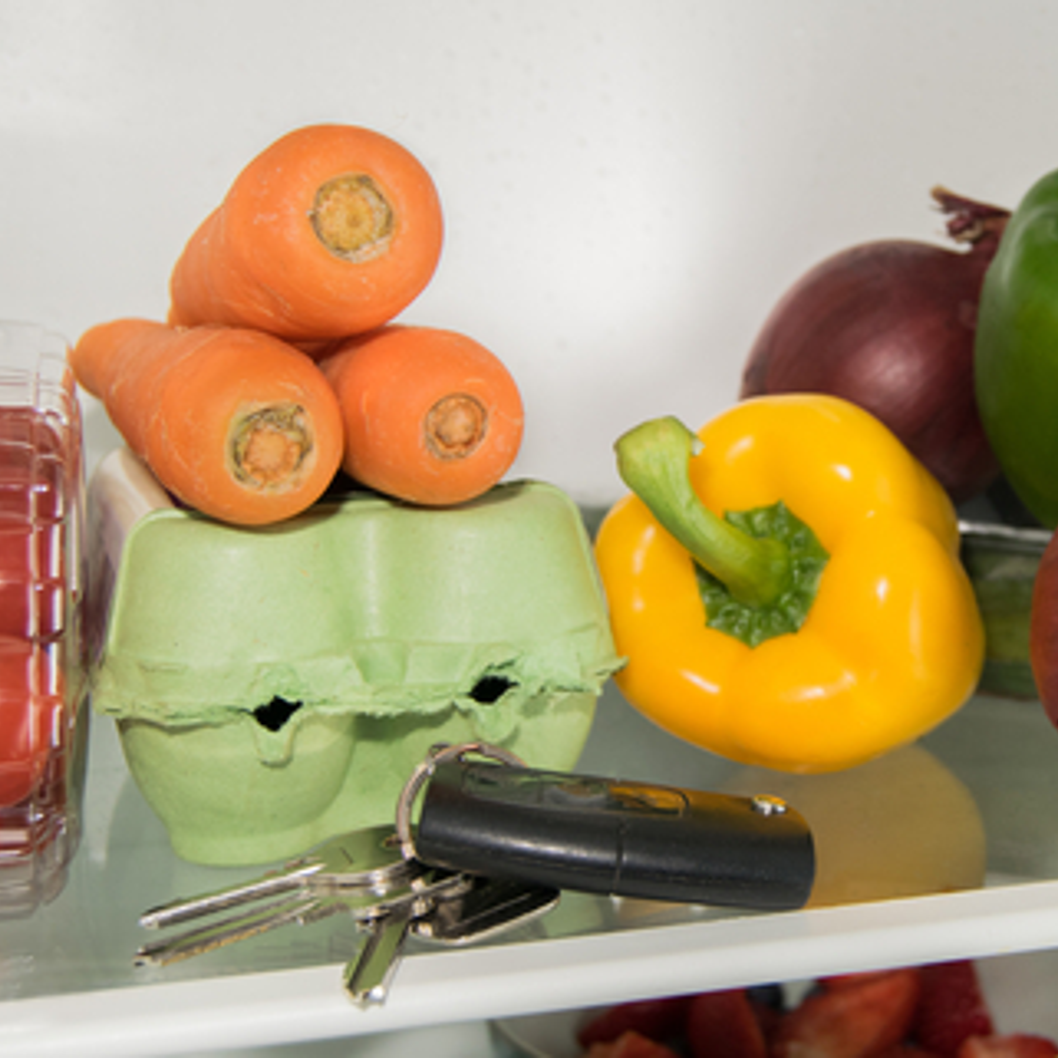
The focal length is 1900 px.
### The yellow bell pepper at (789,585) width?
83 millimeters

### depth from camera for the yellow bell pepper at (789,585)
433 millimeters

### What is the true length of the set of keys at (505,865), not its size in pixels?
118 millimeters

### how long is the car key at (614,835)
69 millimeters

